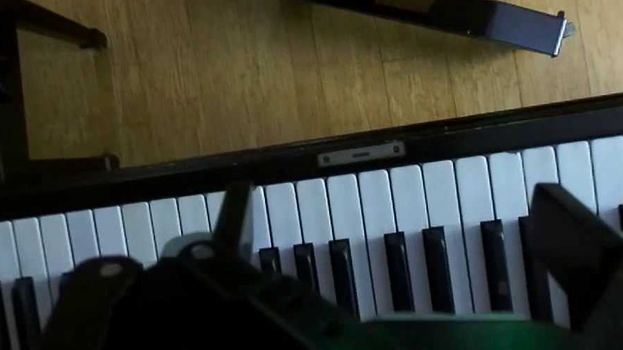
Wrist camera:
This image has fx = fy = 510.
further back: the spot at (365, 165) or the spot at (492, 107)	The spot at (492, 107).
the spot at (68, 63) observed depth	1166mm.
range the spot at (68, 63) to the spot at (556, 339)	1267mm.
